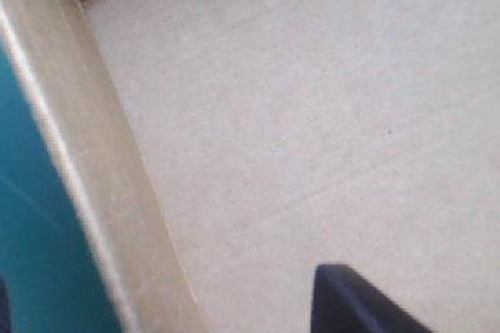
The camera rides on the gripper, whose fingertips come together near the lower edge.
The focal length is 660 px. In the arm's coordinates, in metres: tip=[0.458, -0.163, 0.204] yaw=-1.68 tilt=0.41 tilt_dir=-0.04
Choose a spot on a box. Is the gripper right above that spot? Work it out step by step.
Box: at (290, 61)
Spot straight below the gripper: (167, 245)
Error right in the image ≈ 0.047 m
Error up in the image ≈ 0.067 m
Image right, in the arm's axes = (cos(yaw), sin(yaw)) = (cos(-1.68), sin(-1.68)) = (-0.109, -0.994)
Image up, in the arm's axes = (-sin(yaw), cos(yaw)) = (0.994, -0.109)
Move = error right × image right + error up × image up = 0.047 × (-0.109, -0.994) + 0.067 × (0.994, -0.109) = (0.061, -0.054) m
Goal = tip + move = (0.458, -0.163) + (0.061, -0.054) = (0.519, -0.217) m
Distance to move = √(0.061² + (-0.054)²) = 0.081 m
Lined up (within 0.02 m)? 0.081 ≥ 0.02, so no
